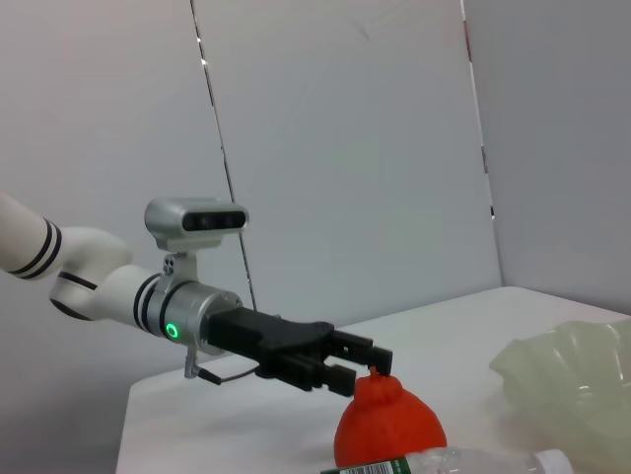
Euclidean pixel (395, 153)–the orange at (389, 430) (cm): 55
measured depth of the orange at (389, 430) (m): 0.43
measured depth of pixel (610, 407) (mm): 490
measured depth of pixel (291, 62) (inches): 33
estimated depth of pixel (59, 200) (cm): 78
